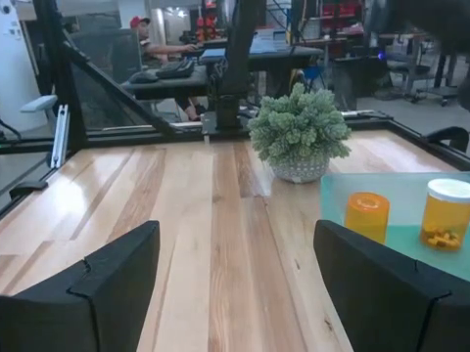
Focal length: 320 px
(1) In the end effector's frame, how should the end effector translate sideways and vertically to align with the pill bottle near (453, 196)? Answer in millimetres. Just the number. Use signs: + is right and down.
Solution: 238, 73
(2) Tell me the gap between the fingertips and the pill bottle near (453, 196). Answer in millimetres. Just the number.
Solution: 317
